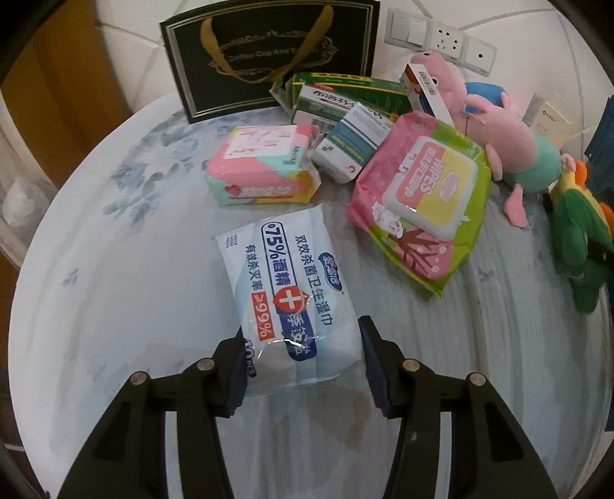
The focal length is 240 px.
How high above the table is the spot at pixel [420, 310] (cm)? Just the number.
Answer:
0.0
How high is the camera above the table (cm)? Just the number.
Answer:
15.6
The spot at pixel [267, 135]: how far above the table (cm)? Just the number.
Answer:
4.6
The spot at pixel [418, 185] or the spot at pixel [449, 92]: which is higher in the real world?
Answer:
spot at pixel [449, 92]
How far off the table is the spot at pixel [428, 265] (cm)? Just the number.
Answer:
2.0
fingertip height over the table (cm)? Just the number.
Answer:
2.4
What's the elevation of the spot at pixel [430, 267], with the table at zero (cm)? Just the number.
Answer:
2.0
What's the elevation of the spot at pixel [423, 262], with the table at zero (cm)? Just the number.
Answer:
1.9
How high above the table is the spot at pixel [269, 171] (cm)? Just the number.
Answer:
4.0
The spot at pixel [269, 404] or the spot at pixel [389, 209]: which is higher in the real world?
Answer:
spot at pixel [389, 209]
